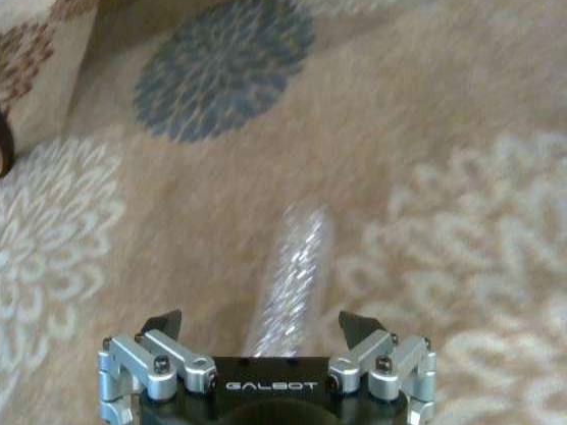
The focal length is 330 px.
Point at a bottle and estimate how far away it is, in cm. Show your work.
Location: (291, 272)
Edge pixels: (265, 275), (325, 290)
Size in pixels = √((325 − 265)² + (290 − 275)²) = 62 px
Actual size ≈ 7.0 cm
Depth = focal length × actual size ÷ size in pixels = 330 × 7.0 ÷ 62 = 37.3 cm
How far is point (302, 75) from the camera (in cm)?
54.5
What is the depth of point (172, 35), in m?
0.757
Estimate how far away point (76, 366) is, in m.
0.406
